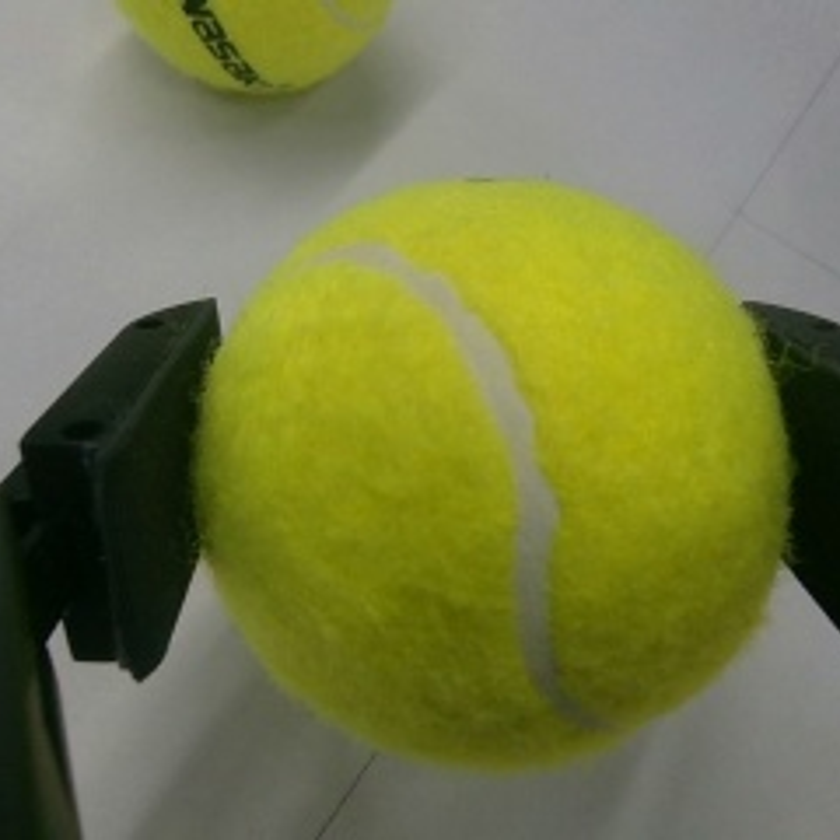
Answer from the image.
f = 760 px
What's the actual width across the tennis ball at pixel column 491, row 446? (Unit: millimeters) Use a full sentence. The real width of the tennis ball at pixel column 491, row 446 is roughly 65 millimeters.
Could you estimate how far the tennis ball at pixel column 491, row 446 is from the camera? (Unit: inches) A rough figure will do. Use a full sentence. Relative to the camera, the tennis ball at pixel column 491, row 446 sits at a depth of 3 inches.
